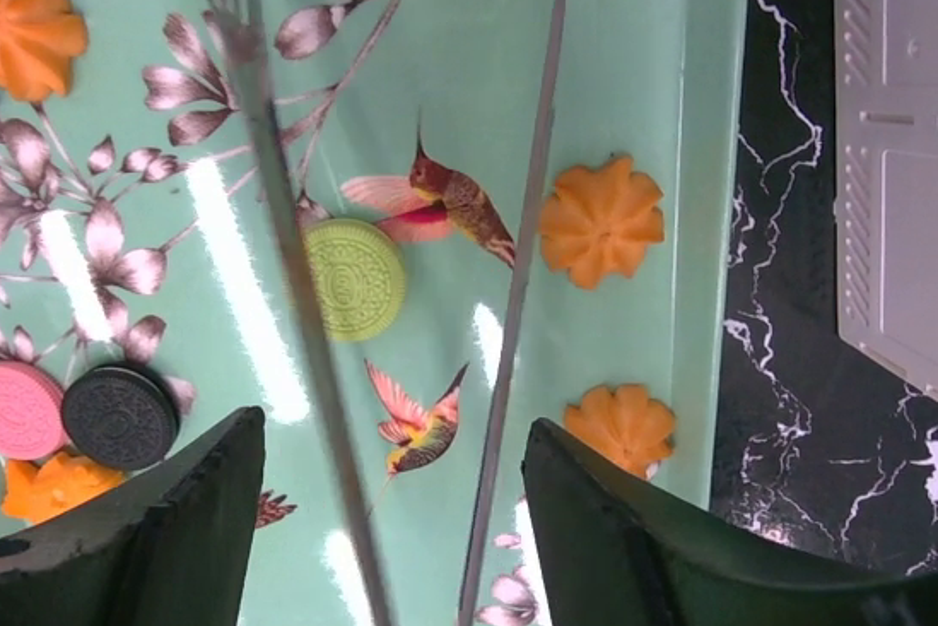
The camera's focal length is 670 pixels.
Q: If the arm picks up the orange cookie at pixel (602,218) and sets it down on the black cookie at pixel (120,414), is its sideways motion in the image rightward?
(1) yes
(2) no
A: 2
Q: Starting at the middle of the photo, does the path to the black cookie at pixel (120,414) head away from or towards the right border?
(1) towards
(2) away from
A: 2
